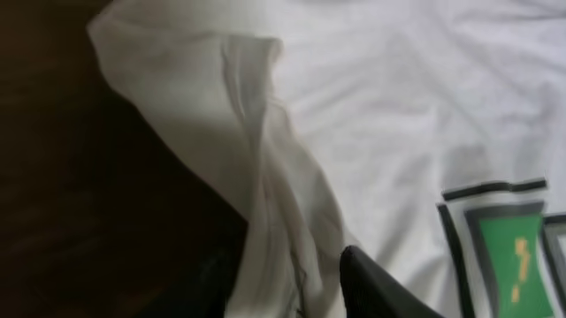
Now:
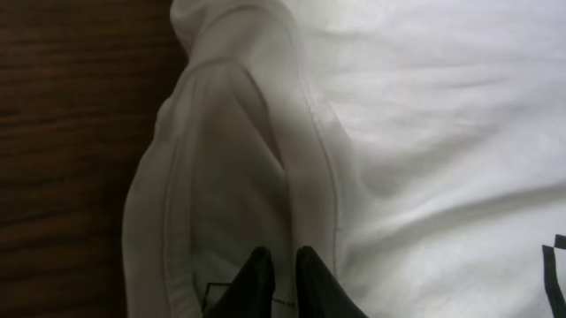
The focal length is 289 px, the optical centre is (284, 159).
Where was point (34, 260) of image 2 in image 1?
out of view
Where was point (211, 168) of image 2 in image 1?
out of view
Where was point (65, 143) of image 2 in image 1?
out of view
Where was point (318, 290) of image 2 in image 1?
on the gripper
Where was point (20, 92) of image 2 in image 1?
out of view
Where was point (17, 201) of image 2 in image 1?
out of view
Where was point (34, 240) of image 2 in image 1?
out of view
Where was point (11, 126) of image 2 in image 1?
out of view
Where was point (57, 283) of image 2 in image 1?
out of view
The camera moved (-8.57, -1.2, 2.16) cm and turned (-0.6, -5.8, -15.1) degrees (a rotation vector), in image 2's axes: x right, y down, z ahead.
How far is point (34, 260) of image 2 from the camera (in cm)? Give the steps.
In image 1: out of view, so can't triangulate
Estimated depth ~ 9.6 cm
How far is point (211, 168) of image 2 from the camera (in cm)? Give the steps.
In image 1: out of view, so can't triangulate
Estimated depth ~ 11.0 cm
